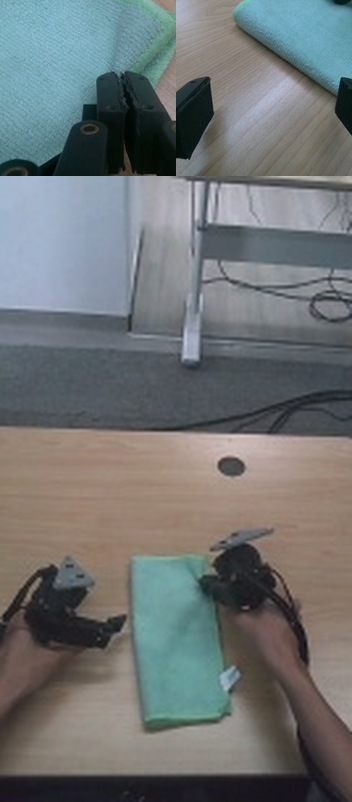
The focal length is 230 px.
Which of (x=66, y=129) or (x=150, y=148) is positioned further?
(x=66, y=129)

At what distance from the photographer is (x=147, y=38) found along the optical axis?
10.2 cm

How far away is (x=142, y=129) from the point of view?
72 mm

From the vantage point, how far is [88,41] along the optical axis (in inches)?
4.13

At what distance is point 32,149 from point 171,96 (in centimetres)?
6.9

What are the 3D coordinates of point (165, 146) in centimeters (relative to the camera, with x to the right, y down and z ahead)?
(2.2, 1.6, 6.5)

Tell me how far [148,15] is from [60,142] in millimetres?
70

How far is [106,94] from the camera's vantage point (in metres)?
0.082

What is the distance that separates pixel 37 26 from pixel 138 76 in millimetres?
54

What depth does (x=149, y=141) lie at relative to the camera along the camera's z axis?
0.237 feet

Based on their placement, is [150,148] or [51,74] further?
[51,74]

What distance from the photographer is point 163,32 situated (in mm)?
104

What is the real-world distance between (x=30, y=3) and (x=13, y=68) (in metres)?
0.037

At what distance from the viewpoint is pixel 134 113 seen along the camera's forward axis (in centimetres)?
7.4

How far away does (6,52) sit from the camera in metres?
0.104

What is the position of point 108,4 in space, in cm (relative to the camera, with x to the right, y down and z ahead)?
(1.0, -4.1, 11.2)

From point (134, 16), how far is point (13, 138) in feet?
0.247

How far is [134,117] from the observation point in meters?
0.074

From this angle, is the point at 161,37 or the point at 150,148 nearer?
the point at 150,148

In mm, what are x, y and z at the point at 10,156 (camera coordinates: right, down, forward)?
(-30, 26, 92)

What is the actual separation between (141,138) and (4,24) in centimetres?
8.3
